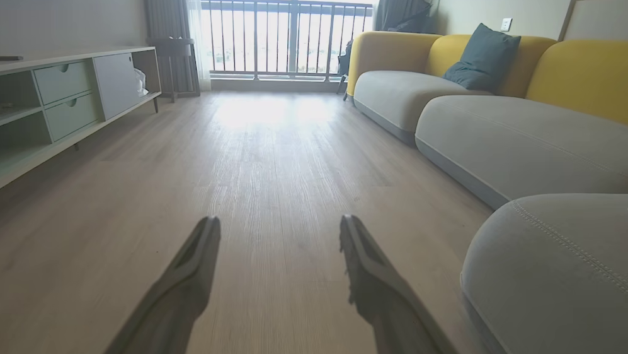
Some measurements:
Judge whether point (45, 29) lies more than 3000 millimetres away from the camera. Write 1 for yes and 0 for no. 0
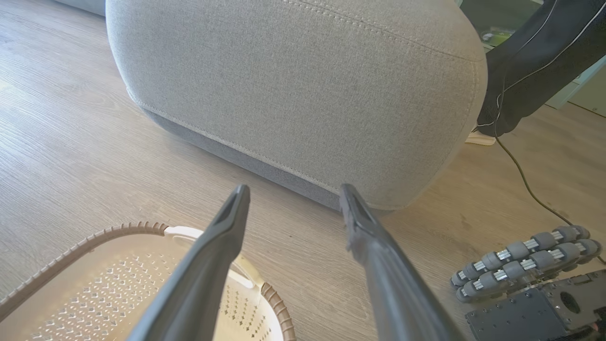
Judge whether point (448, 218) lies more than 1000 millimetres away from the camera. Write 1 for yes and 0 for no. 0
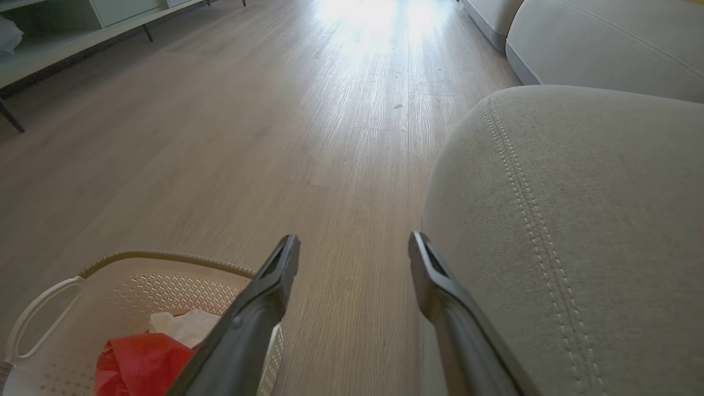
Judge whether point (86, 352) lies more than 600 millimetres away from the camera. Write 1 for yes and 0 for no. 0
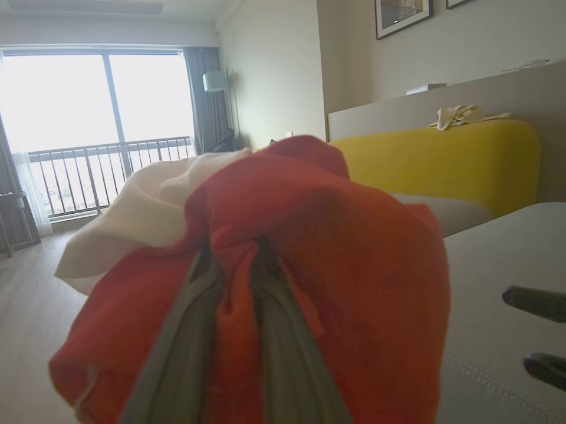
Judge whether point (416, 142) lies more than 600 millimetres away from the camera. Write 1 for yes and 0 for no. 1
